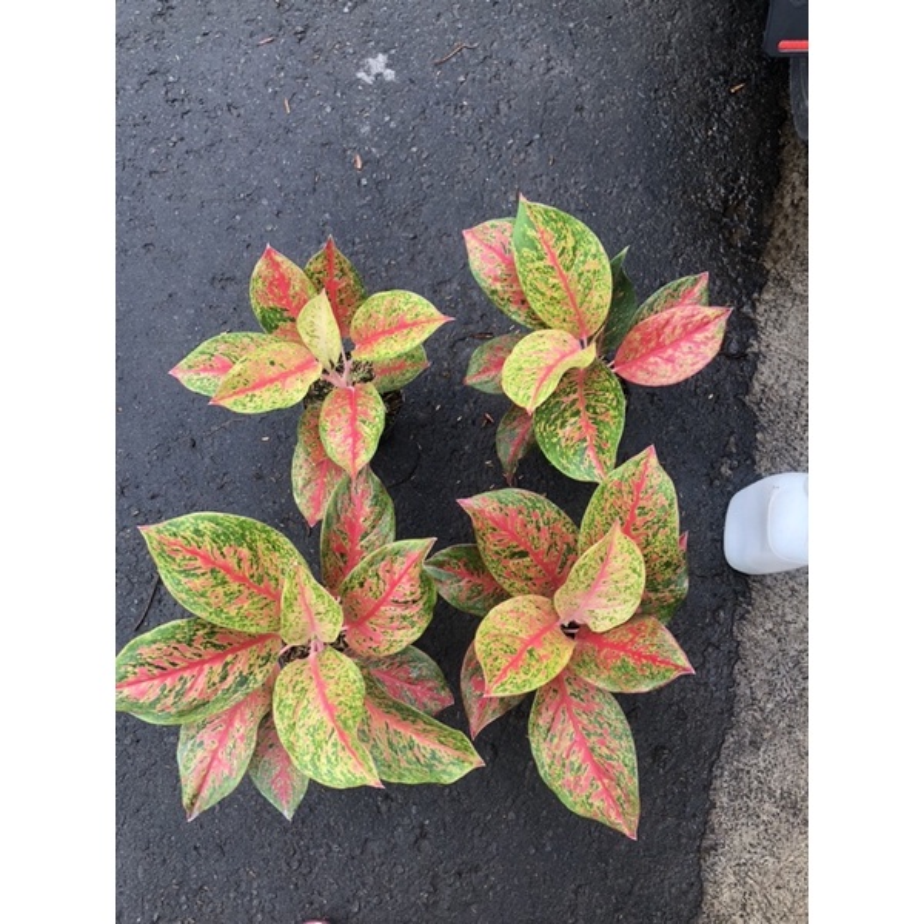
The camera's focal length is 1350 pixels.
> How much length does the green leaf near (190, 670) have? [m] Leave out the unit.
0.18
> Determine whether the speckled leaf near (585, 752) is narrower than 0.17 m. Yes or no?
yes
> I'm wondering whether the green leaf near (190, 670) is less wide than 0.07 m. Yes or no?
no
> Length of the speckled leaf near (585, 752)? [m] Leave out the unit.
0.20
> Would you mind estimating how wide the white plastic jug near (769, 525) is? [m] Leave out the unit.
0.15
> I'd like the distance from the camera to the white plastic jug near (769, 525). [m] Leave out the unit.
1.75
